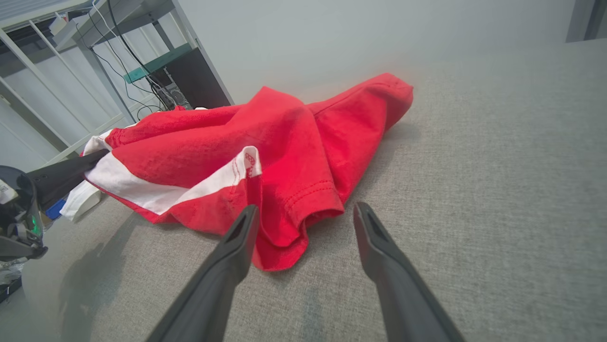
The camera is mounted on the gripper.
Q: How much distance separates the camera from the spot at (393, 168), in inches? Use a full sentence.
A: The camera is separated from the spot at (393, 168) by 6.9in.
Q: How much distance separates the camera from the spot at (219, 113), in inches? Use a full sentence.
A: The camera is separated from the spot at (219, 113) by 8.7in.
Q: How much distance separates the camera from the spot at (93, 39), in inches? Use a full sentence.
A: The camera is separated from the spot at (93, 39) by 43.1in.
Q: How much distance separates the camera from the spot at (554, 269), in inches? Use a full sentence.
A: The camera is separated from the spot at (554, 269) by 3.9in.
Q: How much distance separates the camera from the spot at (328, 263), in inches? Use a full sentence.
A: The camera is separated from the spot at (328, 263) by 5.7in.
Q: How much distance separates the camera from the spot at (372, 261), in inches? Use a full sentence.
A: The camera is separated from the spot at (372, 261) by 3.2in.
